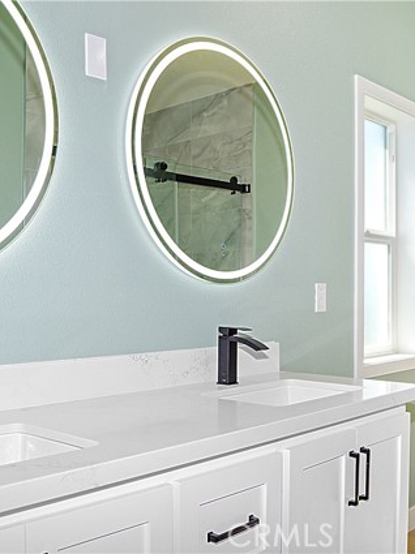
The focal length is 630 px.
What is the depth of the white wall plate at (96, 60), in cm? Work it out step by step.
Endpoints: (95, 35), (96, 79)
Actual size ≈ 12.1 cm
Size in pixels = √((96 − 95)² + (79 − 35)²) = 44 px
Distance = focal length × actual size ÷ size in pixels = 630 × 12.1 ÷ 44 = 173.2 cm
